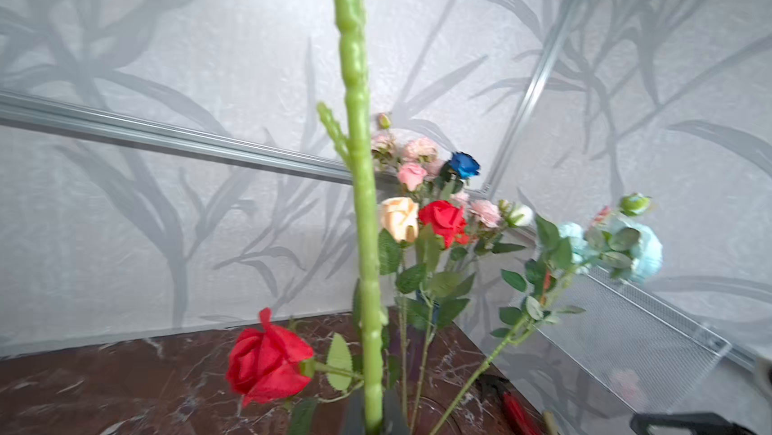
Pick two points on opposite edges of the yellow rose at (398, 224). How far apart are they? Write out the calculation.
Actual size ≈ 5.0 cm
Edges: (398, 241), (399, 197)
Apparent size = √((399 - 398)² + (241 - 197)²) = 44 px
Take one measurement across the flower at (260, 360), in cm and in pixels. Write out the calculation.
Actual size ≈ 5.5 cm
Edges: (237, 339), (295, 393)
Apparent size = √((295 - 237)² + (393 - 339)²) = 79 px
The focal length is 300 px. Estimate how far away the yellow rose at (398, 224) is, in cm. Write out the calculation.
Depth = focal length × actual size / apparent size = 300 × 5.0 / 44 = 34.1 cm
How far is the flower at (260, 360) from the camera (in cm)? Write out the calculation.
Depth = focal length × actual size / apparent size = 300 × 5.5 / 79 = 20.9 cm
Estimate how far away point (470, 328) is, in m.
1.030
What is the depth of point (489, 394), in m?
0.766
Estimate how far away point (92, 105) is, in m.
0.447
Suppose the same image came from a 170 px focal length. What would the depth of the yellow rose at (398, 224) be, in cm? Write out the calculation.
Depth = focal length × actual size / apparent size = 170 × 5.0 / 44 = 19.3 cm
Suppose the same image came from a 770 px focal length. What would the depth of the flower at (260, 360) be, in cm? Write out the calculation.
Depth = focal length × actual size / apparent size = 770 × 5.5 / 79 = 53.6 cm
